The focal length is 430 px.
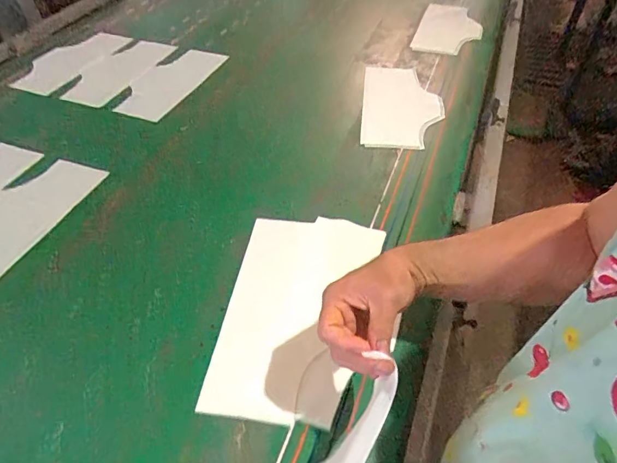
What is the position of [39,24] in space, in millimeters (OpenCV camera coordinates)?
(-811, -624, 1295)

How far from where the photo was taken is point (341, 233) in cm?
70.8

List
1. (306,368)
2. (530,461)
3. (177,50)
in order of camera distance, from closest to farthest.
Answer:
(530,461) → (306,368) → (177,50)

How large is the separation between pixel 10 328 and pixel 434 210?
670mm

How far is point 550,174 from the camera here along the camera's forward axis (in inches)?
97.45

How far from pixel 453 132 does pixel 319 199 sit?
37.4cm

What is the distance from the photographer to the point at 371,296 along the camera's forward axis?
440 mm

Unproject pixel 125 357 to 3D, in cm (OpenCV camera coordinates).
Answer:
(-24.3, 16.8, 56.9)

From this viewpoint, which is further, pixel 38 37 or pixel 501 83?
pixel 38 37

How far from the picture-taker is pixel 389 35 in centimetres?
123.0

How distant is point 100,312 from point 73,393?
109mm

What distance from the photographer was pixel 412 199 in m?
0.768

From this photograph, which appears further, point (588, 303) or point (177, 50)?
point (177, 50)

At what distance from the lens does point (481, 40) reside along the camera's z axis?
123.1cm

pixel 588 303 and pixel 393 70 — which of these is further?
pixel 393 70

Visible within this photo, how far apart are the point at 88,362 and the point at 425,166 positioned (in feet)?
2.149

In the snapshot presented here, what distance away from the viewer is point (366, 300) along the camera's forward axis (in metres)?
0.438

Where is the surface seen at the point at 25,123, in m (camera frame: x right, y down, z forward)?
(-0.779, -0.299, 1.182)

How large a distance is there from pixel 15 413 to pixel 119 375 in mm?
120

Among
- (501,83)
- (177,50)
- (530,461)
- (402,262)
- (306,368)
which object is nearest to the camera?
(530,461)

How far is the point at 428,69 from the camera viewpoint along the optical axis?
110.7 centimetres

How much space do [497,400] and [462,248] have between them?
170mm

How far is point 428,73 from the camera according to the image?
43.13 inches
